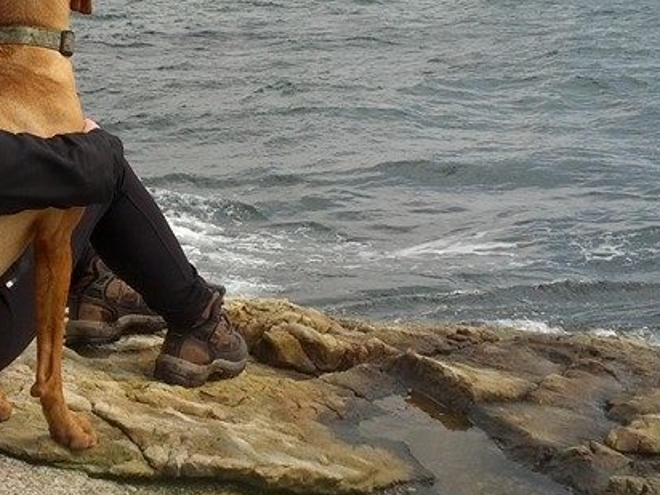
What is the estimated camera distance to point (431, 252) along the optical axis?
10.5 metres

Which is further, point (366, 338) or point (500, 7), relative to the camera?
point (500, 7)

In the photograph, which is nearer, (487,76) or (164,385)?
(164,385)

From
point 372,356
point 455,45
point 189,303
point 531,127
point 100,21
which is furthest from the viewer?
point 100,21

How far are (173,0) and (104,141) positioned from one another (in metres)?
33.5

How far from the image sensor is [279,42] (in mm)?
26517

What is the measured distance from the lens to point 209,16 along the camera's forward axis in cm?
3185

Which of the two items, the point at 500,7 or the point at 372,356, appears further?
the point at 500,7

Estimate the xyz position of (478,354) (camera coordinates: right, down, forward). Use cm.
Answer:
(75, 54, 651)

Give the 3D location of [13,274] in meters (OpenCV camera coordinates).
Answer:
(-1.06, 0.09, 4.13)

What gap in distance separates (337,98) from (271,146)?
4.15 metres

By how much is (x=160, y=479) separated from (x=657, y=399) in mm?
2666

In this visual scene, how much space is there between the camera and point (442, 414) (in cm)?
571

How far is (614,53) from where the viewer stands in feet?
80.7

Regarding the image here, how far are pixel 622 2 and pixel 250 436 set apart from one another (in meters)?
34.5

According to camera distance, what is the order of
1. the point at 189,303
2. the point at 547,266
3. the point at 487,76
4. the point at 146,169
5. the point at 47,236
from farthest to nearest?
the point at 487,76 > the point at 146,169 > the point at 547,266 > the point at 189,303 > the point at 47,236

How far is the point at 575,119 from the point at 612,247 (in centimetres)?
711

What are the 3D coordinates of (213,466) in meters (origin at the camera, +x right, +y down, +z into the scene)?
(-0.41, 0.76, 4.41)

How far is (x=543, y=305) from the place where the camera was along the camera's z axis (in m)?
9.04

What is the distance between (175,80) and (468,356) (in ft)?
50.1

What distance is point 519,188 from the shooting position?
13032 mm

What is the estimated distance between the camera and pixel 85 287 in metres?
5.61

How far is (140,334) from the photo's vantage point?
5664mm
